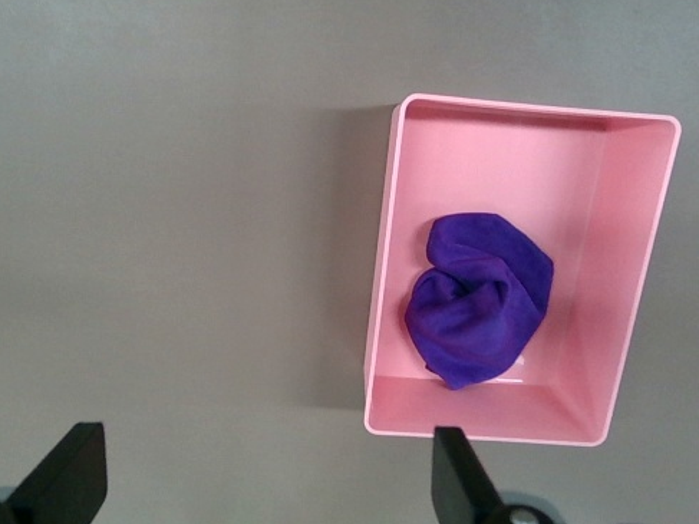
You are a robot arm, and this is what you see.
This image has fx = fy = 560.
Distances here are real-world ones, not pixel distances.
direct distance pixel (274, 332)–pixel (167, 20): 13 inches
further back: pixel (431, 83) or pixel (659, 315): Pixel (659, 315)
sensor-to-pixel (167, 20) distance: 20 inches
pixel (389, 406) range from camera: 23 inches
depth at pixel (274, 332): 24 inches
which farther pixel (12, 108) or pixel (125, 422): Pixel (125, 422)
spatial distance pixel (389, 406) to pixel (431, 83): 13 inches
